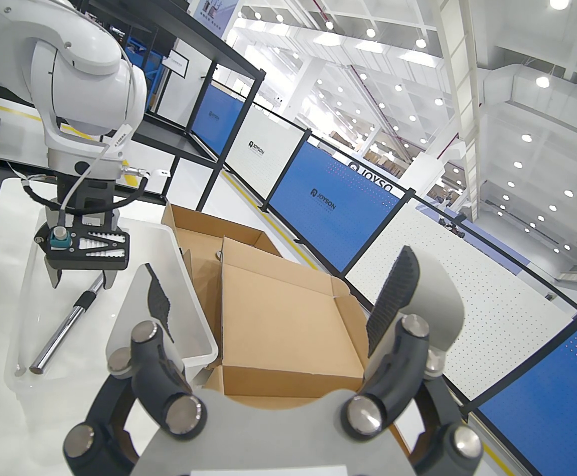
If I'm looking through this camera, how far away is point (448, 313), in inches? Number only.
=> 3.1
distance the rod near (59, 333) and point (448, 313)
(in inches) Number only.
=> 16.1
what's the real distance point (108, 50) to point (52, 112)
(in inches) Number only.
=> 3.5
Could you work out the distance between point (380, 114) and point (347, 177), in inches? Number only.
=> 163.1
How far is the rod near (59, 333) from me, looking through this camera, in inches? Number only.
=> 11.3
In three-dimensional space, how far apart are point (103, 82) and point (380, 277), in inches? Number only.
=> 90.9
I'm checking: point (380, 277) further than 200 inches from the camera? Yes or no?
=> No.
